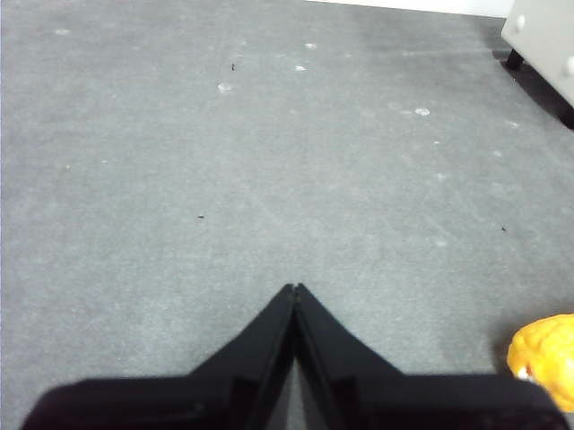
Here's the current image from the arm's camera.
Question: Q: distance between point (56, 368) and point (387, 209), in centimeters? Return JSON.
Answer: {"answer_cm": 23.1}

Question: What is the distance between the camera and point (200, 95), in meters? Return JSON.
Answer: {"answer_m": 0.411}

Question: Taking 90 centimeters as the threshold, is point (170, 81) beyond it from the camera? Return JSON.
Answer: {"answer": false}

